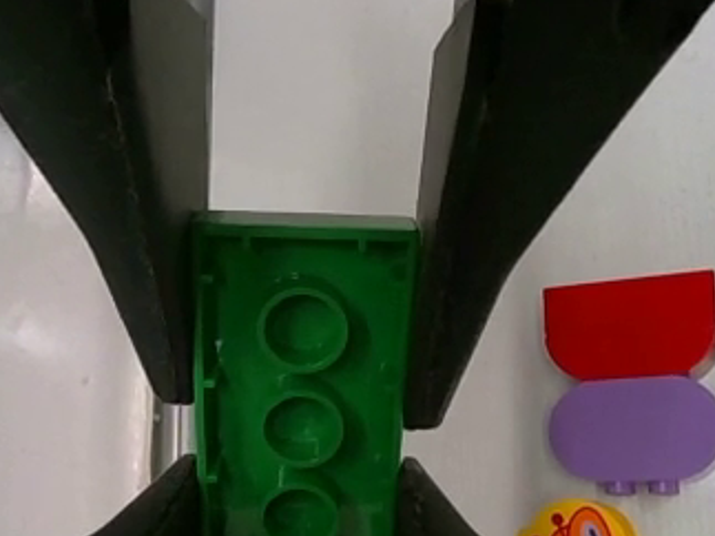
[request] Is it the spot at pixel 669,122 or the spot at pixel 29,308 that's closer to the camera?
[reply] the spot at pixel 669,122
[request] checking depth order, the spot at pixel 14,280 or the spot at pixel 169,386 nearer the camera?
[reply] the spot at pixel 169,386
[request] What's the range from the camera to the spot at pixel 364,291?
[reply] ~0.130 meters
